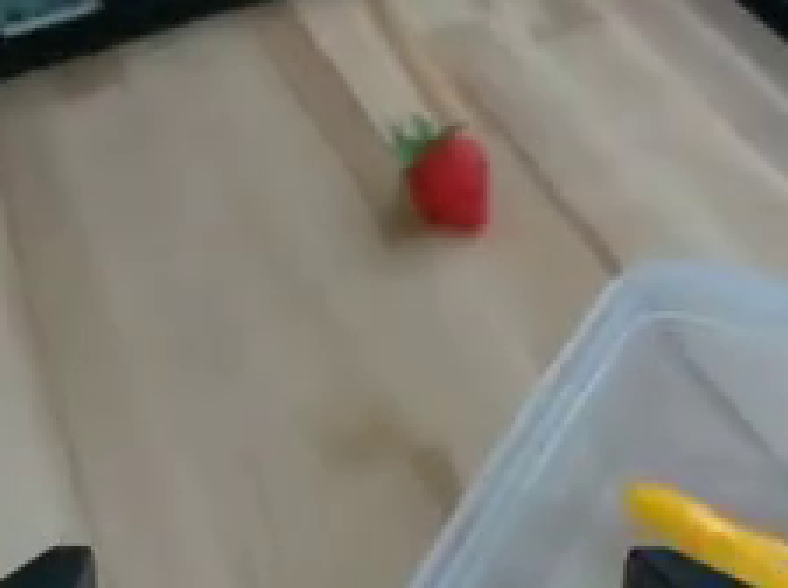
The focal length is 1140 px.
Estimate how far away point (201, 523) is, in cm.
37.5
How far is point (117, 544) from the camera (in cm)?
37.5
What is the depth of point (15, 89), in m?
0.562
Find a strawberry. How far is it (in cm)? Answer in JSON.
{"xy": [446, 162], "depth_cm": 44.2}
